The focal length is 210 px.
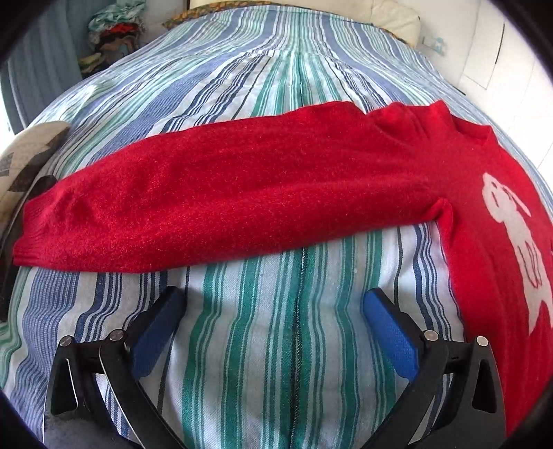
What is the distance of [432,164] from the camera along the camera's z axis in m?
0.15

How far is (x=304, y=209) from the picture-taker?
102 mm

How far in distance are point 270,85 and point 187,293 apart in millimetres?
244

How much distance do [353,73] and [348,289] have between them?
0.40 metres

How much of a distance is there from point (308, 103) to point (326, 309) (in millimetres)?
191

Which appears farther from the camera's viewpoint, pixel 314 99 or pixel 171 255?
pixel 314 99

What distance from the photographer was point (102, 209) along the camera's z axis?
0.10m

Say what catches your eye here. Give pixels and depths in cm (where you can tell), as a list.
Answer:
- patterned pillow [21,162]
- bed [270,345]: 7.7 cm

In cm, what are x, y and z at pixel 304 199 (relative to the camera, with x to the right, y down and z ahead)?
(1.6, -1.4, 10.4)

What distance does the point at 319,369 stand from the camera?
70mm

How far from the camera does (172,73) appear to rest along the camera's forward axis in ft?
0.89

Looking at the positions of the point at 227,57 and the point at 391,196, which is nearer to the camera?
the point at 391,196

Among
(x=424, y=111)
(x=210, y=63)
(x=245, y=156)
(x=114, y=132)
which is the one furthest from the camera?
(x=210, y=63)

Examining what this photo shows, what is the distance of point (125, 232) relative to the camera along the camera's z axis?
0.09 m

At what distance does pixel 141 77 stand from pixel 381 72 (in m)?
0.56

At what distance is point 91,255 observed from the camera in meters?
0.09

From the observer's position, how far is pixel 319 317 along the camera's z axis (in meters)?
0.08

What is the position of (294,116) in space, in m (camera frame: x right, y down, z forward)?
(0.017, -0.089, 0.153)
